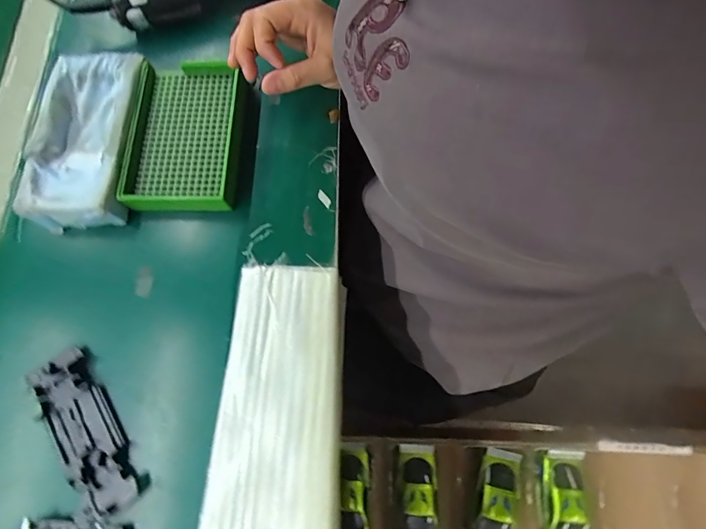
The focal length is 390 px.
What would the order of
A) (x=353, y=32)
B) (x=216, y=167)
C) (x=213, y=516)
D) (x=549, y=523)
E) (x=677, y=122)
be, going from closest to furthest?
(x=677, y=122), (x=353, y=32), (x=213, y=516), (x=216, y=167), (x=549, y=523)

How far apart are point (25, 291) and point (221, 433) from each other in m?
0.238

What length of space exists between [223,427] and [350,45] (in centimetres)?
27.7

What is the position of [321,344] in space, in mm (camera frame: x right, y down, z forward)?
(-24, 62, 300)

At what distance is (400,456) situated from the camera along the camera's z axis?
46.5 cm

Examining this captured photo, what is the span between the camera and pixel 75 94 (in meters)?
0.350

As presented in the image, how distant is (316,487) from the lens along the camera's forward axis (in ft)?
0.899

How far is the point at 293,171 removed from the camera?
0.347m

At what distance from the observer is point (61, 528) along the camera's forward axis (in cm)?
27.0

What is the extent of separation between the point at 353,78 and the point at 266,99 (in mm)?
155

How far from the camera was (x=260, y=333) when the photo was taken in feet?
1.003

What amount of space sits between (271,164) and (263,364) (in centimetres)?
17.6

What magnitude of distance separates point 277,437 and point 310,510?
0.053 m

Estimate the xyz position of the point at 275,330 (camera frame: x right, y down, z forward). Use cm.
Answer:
(-6.1, 5.2, 30.6)

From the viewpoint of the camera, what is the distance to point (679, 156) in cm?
12.9

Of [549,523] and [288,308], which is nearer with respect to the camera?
[288,308]

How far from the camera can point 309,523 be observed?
26.6cm

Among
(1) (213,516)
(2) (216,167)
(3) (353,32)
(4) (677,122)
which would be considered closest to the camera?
(4) (677,122)

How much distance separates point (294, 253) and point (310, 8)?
188 millimetres

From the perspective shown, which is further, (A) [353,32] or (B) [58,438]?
(B) [58,438]

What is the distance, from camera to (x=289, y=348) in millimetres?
301

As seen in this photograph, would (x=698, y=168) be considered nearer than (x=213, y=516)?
Yes

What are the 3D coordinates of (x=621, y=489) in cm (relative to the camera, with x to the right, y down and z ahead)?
(31.2, 26.2, 45.2)
